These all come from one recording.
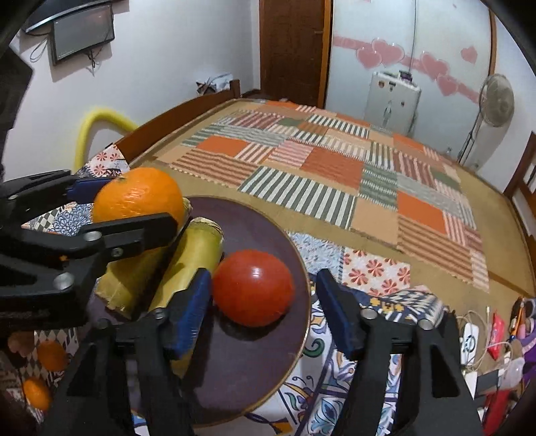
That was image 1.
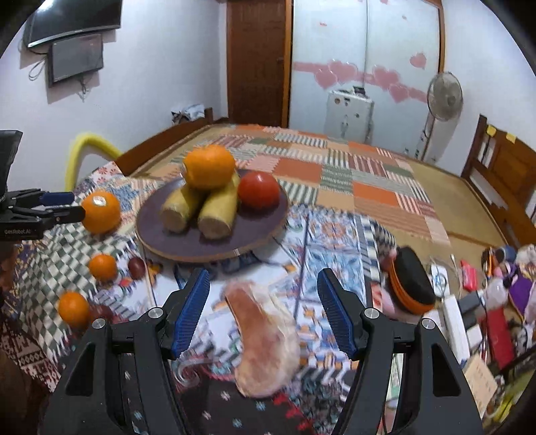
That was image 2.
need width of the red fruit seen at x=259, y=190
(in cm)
5.1

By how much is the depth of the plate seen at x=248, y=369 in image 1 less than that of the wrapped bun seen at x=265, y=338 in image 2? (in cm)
3.0

